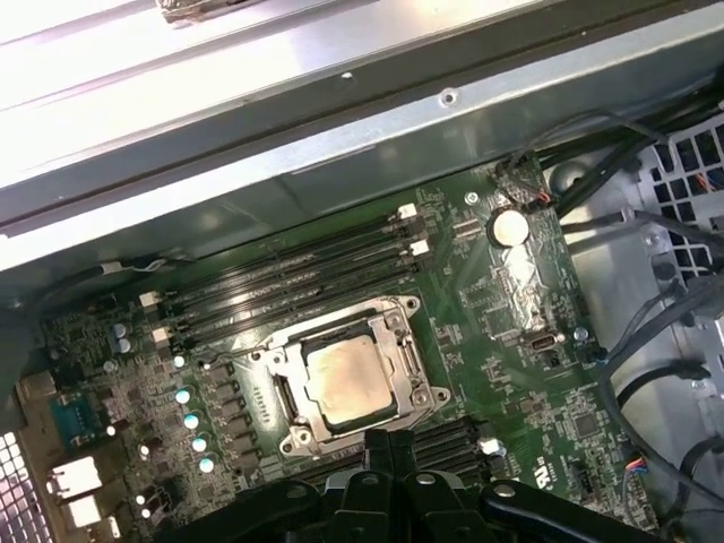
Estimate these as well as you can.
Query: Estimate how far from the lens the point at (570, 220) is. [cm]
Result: 27.3
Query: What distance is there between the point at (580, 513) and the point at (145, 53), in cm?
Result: 32.2
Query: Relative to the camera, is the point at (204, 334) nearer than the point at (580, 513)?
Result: Nope
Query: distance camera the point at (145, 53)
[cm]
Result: 28.0
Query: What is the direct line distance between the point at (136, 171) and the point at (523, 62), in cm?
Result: 9.7
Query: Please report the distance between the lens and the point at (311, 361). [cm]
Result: 25.0
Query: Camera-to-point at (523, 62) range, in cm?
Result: 10.8
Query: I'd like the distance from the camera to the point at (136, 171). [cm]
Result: 10.7
